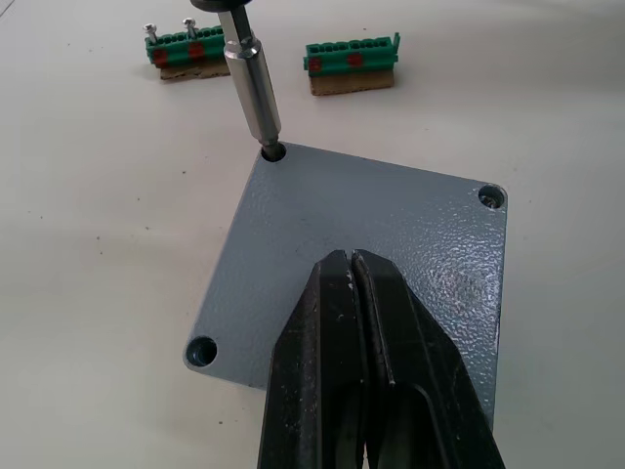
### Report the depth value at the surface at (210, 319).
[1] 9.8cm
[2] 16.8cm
[1]

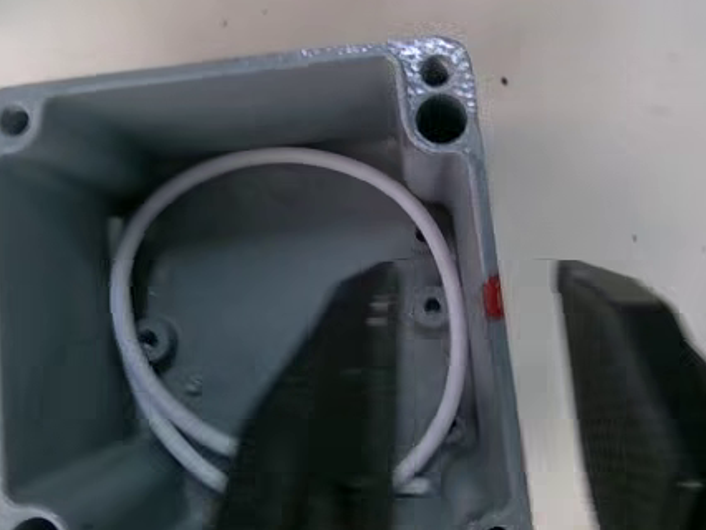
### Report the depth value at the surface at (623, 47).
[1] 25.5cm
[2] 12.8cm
[2]

